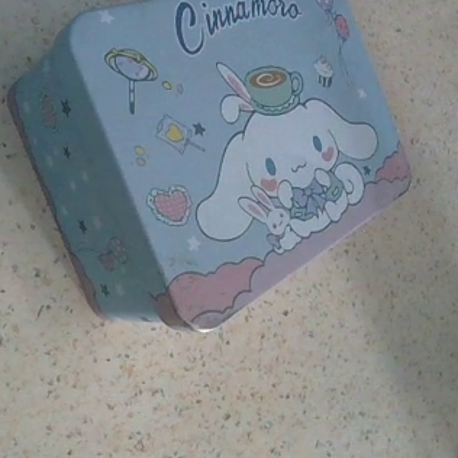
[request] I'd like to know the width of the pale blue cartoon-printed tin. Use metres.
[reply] Approximately 0.125m.
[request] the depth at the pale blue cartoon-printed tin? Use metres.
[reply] Approximately 0.230m.
